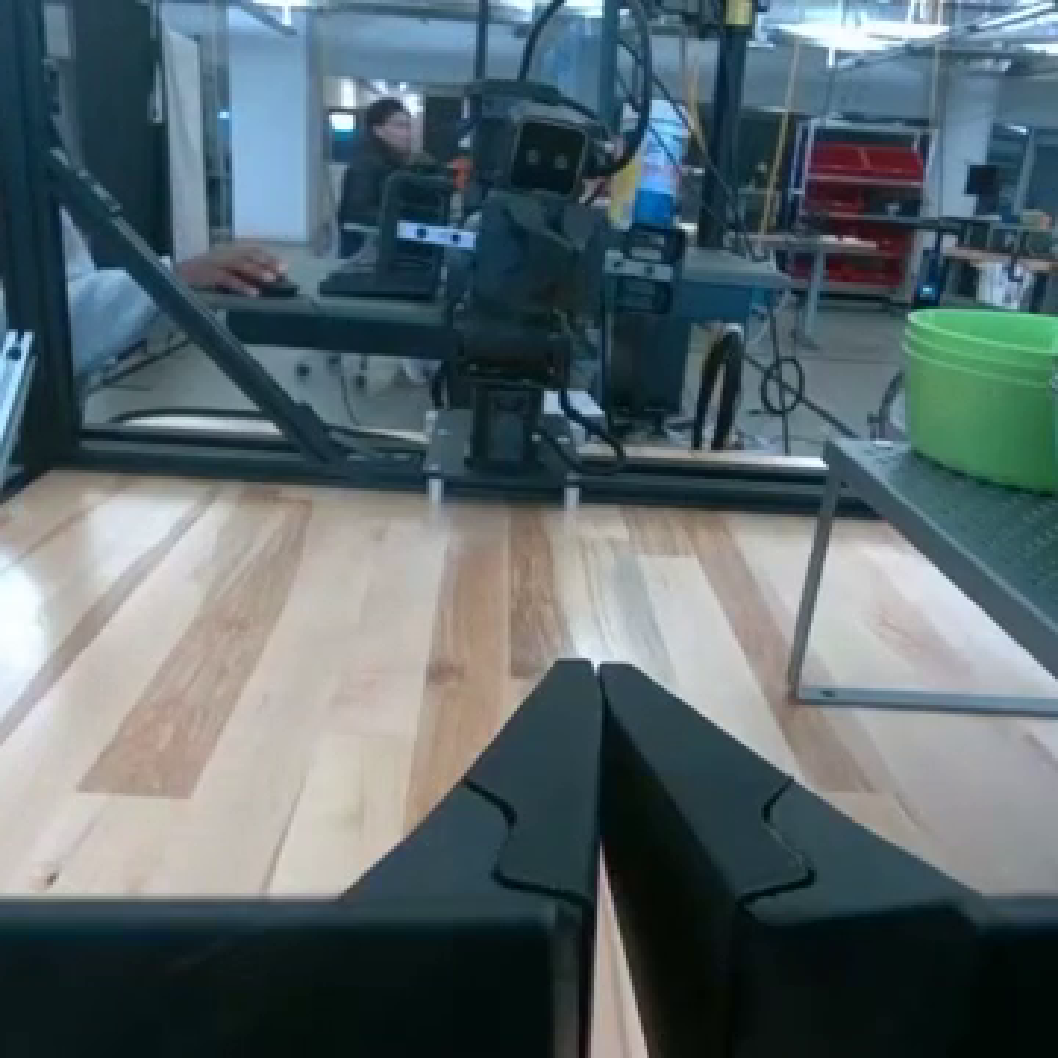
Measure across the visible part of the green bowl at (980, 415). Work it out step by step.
Physical size ~ 4.1 cm
Edges: (972, 474), (994, 377)
Apparent size = sqrt((994 - 972)**2 + (474 - 377)**2) = 99 px
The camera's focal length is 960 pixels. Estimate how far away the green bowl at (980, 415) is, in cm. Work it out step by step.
Depth = focal length * physical size / apparent size = 960 * 4.1 / 99 = 39.8 cm
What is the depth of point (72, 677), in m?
0.464
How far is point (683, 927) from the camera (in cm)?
7.2
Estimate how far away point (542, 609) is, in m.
0.572
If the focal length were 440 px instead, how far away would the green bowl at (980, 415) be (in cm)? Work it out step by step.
Depth = focal length * physical size / apparent size = 440 * 4.1 / 99 = 18.2 cm
